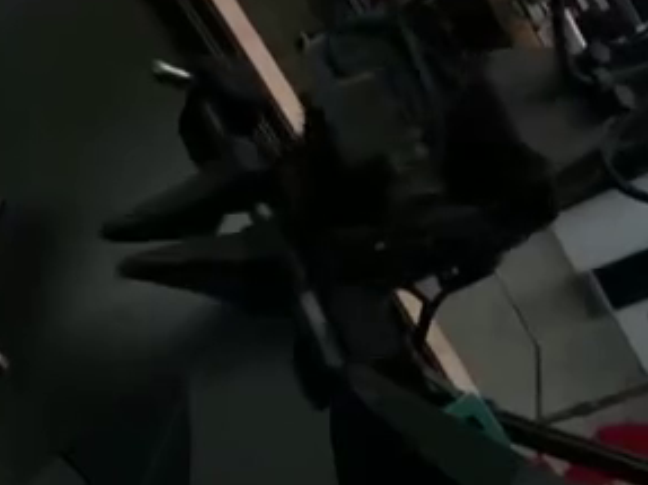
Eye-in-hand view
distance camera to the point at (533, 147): 0.355 m
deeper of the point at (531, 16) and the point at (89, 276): the point at (531, 16)
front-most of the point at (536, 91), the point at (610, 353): the point at (536, 91)
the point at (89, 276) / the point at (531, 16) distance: 2.399 m
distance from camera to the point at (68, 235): 0.399 m
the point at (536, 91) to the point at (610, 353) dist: 5.660 m
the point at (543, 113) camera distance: 0.370 m
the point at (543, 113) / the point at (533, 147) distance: 0.024 m
